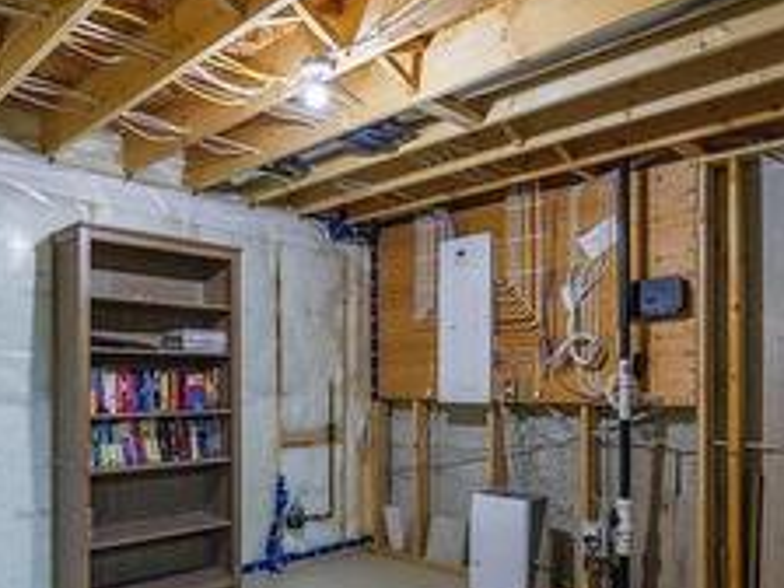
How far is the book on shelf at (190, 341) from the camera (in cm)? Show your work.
Opposite edges: (159, 339), (229, 342)
Physical size: about 39.5 cm
Size in the image = sqrt((229 - 159)^2 + (342 - 339)^2) = 70 px
Focal length: about 710 px
Distance from the camera = focal length * physical size / size in the image = 710 * 39.5 / 70 = 400.6 cm
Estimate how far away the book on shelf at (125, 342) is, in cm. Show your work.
Opposite edges: (89, 339), (160, 343)
Physical size: about 38.8 cm
Size in the image = sqrt((160 - 89)^2 + (343 - 339)^2) = 71 px
Distance from the camera = focal length * physical size / size in the image = 710 * 38.8 / 71 = 388.0 cm
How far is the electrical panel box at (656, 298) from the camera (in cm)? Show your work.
Opposite edges: (630, 298), (690, 298)
Physical size: about 31.8 cm
Size in the image = 690 - 630 = 60 px
Distance from the camera = focal length * physical size / size in the image = 710 * 31.8 / 60 = 376.3 cm
